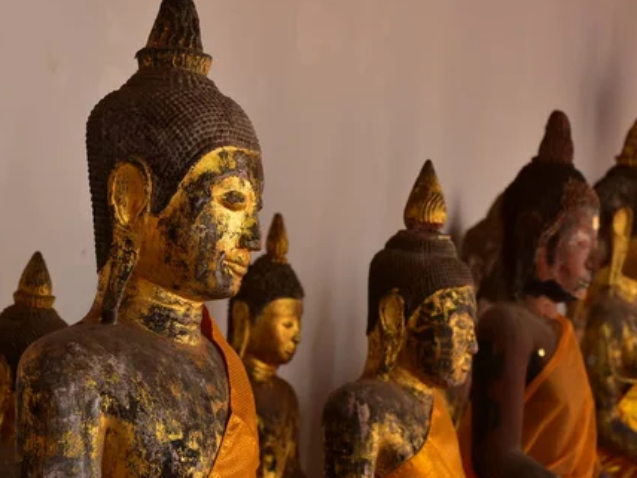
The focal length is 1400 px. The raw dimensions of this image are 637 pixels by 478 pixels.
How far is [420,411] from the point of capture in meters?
2.77

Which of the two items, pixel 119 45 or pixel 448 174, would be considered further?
pixel 448 174

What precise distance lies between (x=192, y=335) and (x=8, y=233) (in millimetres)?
604

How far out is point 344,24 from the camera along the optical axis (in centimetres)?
378

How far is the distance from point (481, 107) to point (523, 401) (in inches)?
64.4

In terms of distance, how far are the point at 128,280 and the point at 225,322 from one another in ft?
4.11

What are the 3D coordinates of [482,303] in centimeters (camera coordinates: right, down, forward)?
(44, 17, 377)

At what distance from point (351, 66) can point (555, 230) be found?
81cm

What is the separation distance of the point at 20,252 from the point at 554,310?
1.42 meters

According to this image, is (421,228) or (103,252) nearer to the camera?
(103,252)

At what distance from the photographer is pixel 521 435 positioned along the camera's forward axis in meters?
3.27

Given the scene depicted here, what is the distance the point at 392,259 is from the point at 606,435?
4.02 ft

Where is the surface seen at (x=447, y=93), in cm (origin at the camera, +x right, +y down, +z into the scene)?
(40, -46, 440)

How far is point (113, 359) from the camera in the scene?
197cm

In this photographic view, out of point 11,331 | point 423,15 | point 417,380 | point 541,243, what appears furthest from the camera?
point 423,15

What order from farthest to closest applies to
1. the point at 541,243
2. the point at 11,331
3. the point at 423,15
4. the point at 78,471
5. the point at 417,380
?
the point at 423,15, the point at 541,243, the point at 417,380, the point at 11,331, the point at 78,471

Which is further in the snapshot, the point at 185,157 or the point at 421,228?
the point at 421,228

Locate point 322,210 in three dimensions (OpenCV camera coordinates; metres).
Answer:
(0.01, -0.08, 3.73)

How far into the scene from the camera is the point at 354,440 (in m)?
2.64

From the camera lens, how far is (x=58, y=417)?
6.14ft

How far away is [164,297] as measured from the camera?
2129 mm

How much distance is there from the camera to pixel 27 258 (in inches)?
105

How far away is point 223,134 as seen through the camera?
6.85 ft
